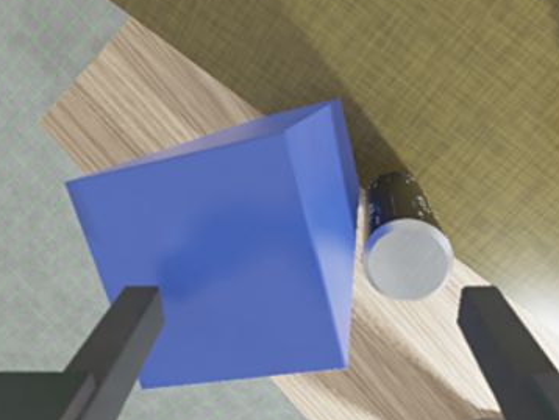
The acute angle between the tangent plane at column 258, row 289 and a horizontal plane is 0 degrees.
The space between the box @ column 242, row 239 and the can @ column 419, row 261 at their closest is 0.2 inches.
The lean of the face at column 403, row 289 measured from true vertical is 89 degrees.
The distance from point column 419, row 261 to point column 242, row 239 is 5.3 inches.
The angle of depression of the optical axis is 68 degrees.
